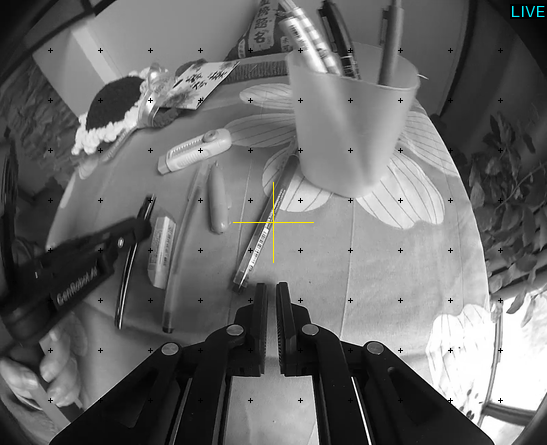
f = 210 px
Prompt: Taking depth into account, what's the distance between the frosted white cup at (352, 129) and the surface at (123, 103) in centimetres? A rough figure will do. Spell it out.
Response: Thirty-two centimetres

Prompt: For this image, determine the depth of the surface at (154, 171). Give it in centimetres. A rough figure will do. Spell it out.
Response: Twenty centimetres

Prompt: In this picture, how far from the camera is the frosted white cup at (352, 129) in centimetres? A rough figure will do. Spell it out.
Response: Nine centimetres

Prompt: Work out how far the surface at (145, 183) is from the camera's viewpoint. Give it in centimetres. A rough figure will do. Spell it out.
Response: Nineteen centimetres

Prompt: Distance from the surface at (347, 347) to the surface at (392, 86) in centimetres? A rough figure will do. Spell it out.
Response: Fourteen centimetres

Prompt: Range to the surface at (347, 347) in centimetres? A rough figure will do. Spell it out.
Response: Seven centimetres

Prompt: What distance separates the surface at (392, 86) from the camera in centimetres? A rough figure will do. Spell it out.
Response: Nine centimetres

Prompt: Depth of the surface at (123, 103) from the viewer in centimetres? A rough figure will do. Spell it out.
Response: Twenty-one centimetres

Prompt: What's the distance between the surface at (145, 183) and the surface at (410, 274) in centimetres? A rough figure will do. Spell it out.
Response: Twenty-six centimetres

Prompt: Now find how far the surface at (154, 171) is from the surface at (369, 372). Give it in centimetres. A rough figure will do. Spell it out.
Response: Twenty-five centimetres

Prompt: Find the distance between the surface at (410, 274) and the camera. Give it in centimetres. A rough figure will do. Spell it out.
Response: Twelve centimetres

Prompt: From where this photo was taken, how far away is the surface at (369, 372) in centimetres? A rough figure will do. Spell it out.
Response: Five centimetres

